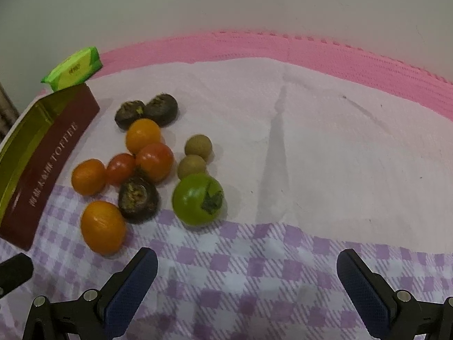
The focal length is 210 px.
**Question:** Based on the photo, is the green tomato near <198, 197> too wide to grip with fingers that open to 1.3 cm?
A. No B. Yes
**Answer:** B. Yes

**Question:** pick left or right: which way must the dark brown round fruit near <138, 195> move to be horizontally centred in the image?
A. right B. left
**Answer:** A. right

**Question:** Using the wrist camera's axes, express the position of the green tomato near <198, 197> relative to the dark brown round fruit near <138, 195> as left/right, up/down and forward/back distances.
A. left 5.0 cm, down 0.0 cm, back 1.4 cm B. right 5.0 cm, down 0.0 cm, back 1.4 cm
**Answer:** B. right 5.0 cm, down 0.0 cm, back 1.4 cm

